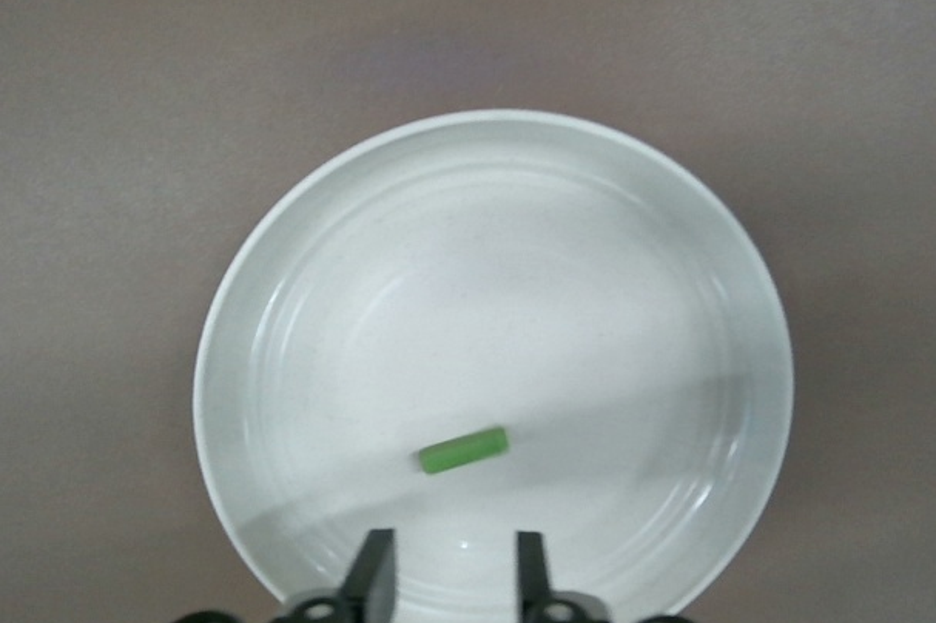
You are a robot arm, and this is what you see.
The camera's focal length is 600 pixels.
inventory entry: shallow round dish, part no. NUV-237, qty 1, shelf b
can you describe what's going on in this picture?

a round, shallow white dish sits on a plain brownish-grey surface, with a small green cylinder lying inside it. two dark gripper fingers poke in from the bottom edge, and a soft shadow falls across the lower part of the dish.

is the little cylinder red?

no, it's green

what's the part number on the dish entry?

NUV-237

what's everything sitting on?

a plain brownish-grey surface

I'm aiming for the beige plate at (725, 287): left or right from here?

right

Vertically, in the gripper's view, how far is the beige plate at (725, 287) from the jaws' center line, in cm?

up by 7.6

